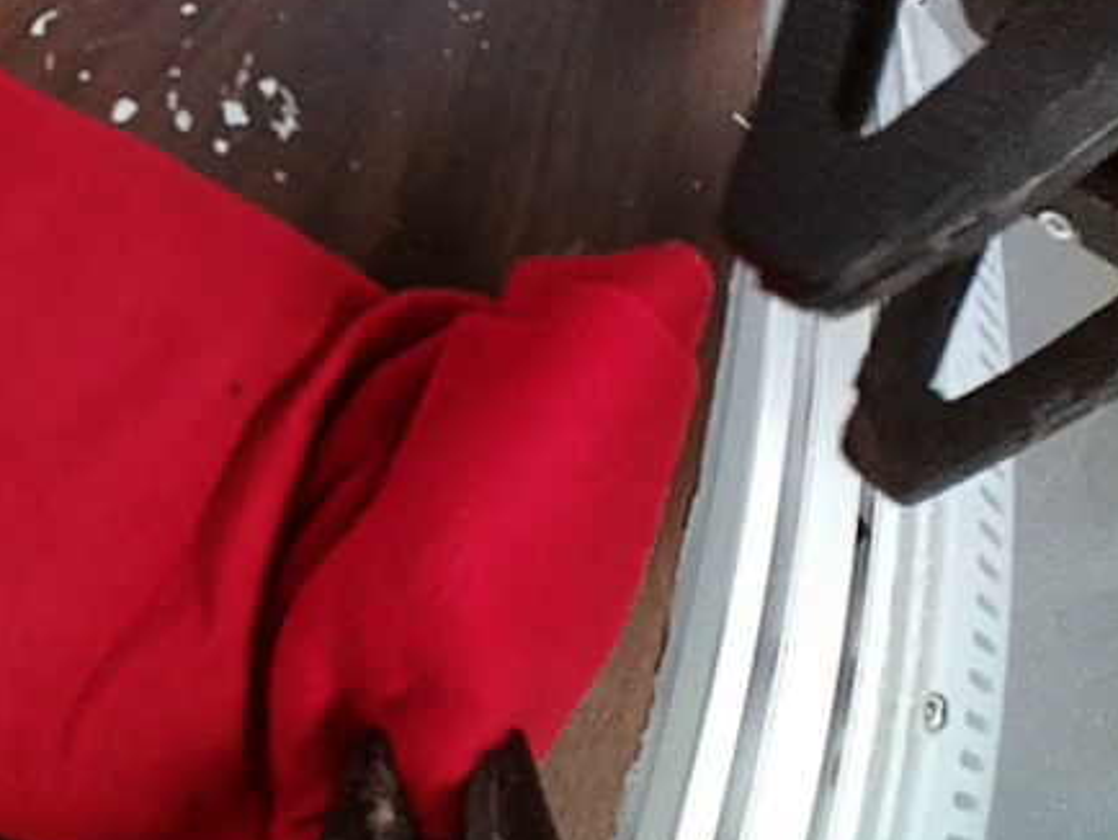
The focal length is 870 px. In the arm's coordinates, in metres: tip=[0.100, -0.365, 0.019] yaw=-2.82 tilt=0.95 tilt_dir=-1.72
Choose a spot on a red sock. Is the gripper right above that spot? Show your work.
Red sock: pixel (14, 470)
Going straight down, the gripper lands at: (439, 762)
Gap right in the picture ≈ -0.050 m
Gap up in the picture ≈ 0.030 m
Picture right, in the arm's axes = (cos(yaw), sin(yaw)) = (cos(-2.82), sin(-2.82)) = (-0.949, -0.316)
Picture up, in the arm's axes = (-sin(yaw), cos(yaw)) = (0.316, -0.949)
Move = gap right × picture right + gap up × picture up = -0.050 × (-0.949, -0.316) + 0.030 × (0.316, -0.949) = (0.057, -0.013) m
Target = tip + move = (0.100, -0.365) + (0.057, -0.013) = (0.157, -0.378) m
Distance to move = √(0.057² + (-0.013)²) = 0.058 m
Lined up (within 0.02 m)? 0.058 ≥ 0.02, so no
